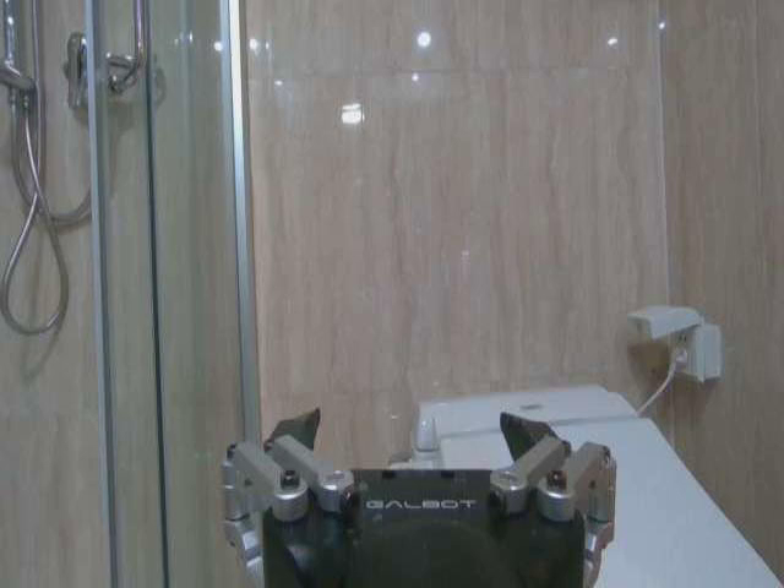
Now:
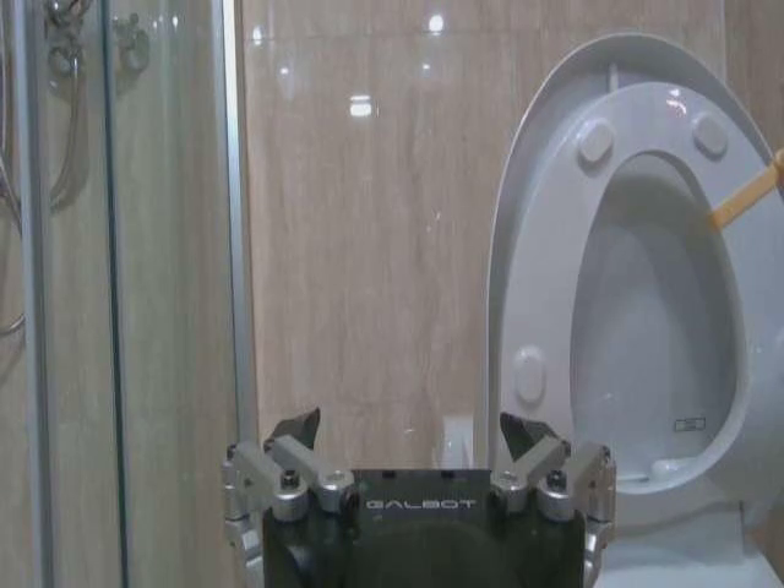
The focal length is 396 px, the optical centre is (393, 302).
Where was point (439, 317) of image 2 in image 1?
[417, 318]
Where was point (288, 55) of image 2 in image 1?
[287, 90]
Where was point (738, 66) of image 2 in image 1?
[671, 105]
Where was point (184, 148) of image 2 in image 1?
[202, 175]
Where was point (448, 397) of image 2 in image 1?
[425, 386]
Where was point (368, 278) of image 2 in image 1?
[356, 284]
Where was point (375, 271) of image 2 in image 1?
[362, 277]
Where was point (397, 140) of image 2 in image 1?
[381, 164]
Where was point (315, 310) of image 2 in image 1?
[310, 311]
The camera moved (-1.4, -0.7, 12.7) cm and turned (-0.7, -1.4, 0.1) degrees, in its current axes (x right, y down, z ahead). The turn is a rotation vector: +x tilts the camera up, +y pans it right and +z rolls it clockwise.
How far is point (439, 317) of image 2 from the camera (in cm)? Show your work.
In image 1: (417, 318)
Lens distortion: small
Without the rotation = (417, 318) rotated by (0.7, 1.4, -0.1) degrees = (427, 313)
Shift in x = 427 - 439 = -12 px
Pixels from centre = 427 - 393 = 34 px
Depth = (focal length * move right - pixels from centre * move ahead) / shift = (396 * (-1.4) - 34 * 12.7) / (-12) = (-554.4 - 431.8) / (-12) = -986.2 / (-12) = 82.2 cm
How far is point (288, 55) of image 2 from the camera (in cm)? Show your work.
In image 1: (287, 90)
Lens distortion: small, but non-square pixels can throw off triangulation
Estimated depth ≈ 82.9 cm
